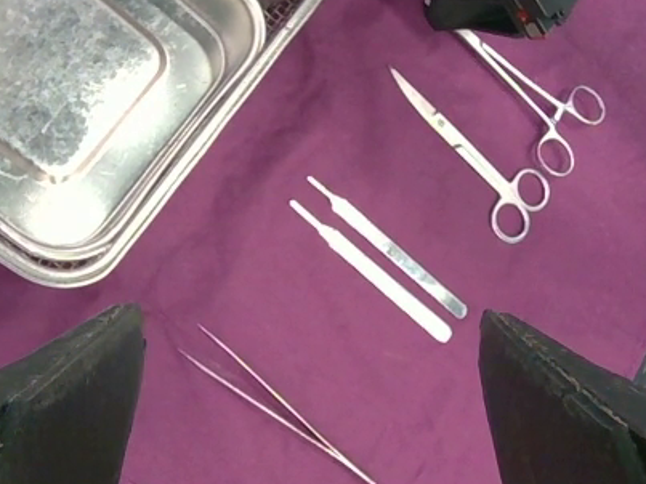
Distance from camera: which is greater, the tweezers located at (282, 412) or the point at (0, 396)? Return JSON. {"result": "tweezers located at (282, 412)"}
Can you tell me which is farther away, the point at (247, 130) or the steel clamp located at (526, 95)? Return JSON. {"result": "steel clamp located at (526, 95)"}
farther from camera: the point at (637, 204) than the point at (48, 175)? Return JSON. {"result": true}
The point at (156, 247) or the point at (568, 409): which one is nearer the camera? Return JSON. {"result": "point at (568, 409)"}
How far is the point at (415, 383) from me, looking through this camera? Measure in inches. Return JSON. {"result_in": 15.6}
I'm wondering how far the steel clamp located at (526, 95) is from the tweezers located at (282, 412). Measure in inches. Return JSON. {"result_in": 10.0}
